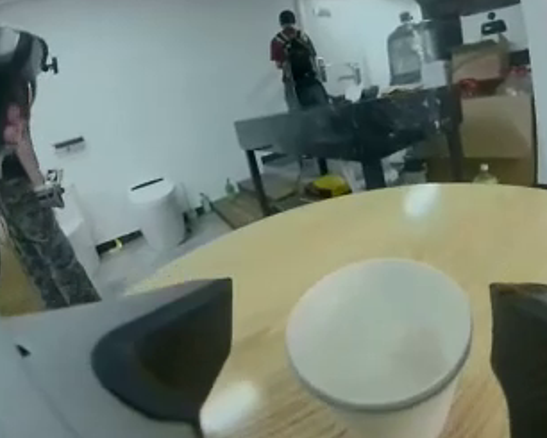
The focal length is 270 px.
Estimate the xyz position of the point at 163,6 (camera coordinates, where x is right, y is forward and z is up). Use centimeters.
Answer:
(-118.7, 213.3, 190.0)

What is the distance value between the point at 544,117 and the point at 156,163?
2849mm

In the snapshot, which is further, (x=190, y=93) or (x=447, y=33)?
(x=190, y=93)

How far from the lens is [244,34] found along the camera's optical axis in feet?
8.165

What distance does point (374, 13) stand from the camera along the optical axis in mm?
2947

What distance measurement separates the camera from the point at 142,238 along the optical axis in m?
2.683

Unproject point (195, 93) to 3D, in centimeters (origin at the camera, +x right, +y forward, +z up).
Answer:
(-80.4, 251.5, 116.2)

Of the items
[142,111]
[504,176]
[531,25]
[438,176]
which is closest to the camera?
[531,25]

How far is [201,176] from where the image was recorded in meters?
2.773

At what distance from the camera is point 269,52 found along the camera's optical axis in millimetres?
2645

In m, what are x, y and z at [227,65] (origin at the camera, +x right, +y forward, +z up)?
(-0.535, 2.536, 1.510)

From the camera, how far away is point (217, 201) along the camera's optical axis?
2.870 metres

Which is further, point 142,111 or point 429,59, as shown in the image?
point 142,111

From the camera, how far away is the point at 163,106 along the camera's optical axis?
244.4 centimetres

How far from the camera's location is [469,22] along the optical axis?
1.068 meters

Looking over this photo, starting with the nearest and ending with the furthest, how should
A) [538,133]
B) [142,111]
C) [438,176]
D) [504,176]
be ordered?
[538,133] < [504,176] < [438,176] < [142,111]

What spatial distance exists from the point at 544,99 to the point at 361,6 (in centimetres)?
340.5

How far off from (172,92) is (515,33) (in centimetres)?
278.8

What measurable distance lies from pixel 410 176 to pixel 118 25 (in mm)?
2750

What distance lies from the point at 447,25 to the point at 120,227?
3270 mm

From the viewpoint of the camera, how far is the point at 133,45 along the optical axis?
2172 mm

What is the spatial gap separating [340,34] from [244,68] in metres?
1.410

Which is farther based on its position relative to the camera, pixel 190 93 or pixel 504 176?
pixel 190 93
